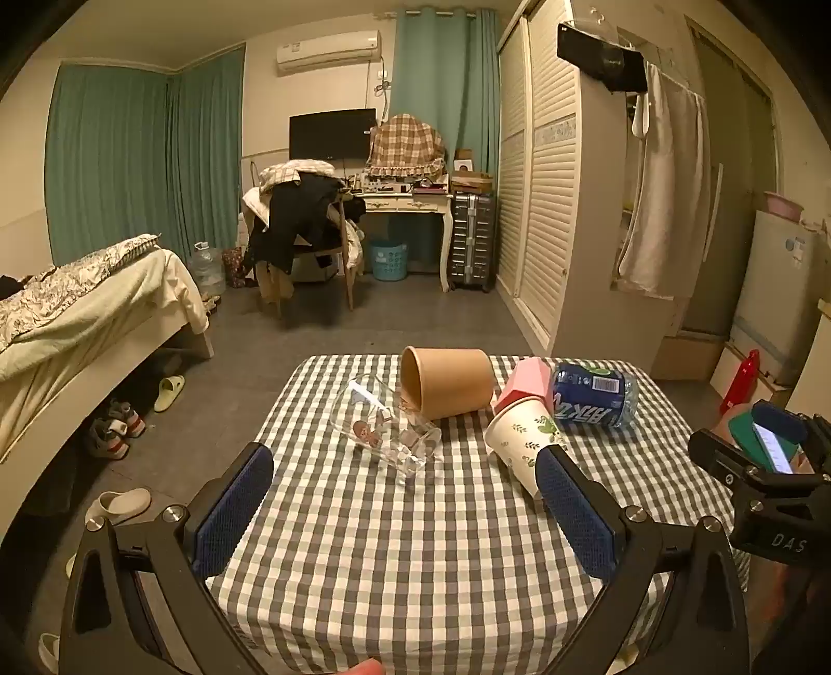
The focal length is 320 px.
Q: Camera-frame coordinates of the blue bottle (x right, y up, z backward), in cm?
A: (22.6, -4.8, -31.3)
